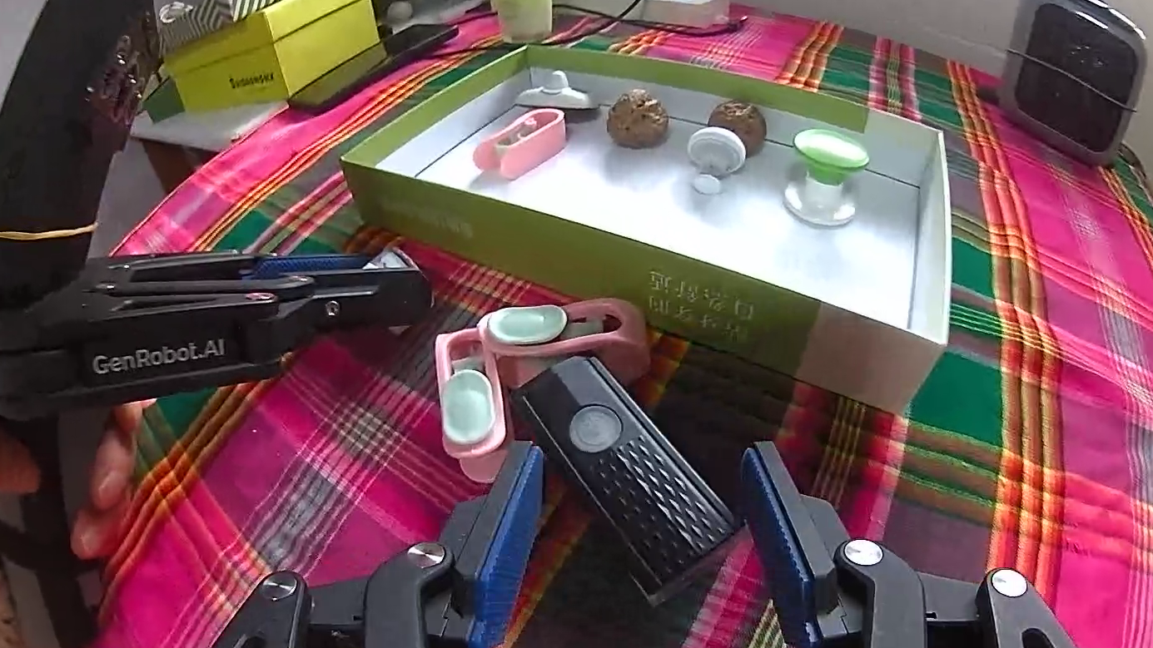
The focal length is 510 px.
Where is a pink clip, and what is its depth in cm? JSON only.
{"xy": [538, 135], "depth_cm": 23.1}
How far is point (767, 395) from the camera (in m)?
0.153
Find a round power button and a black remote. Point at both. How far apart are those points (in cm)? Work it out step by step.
Round power button: at (593, 427), depth ≈ 11.8 cm
Black remote: at (667, 517), depth ≈ 10.7 cm
Difference across the image ≈ 2.5 cm
Depth difference = 11.8 - 10.7 = 1.1 cm
Straight-line distance = sqrt(difference across the image^2 + depth difference^2) = sqrt(2.5^2 + 1.1^2) = 2.7 cm
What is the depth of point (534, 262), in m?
0.175
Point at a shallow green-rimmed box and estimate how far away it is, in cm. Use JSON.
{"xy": [838, 307], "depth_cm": 12.8}
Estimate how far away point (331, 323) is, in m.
0.131
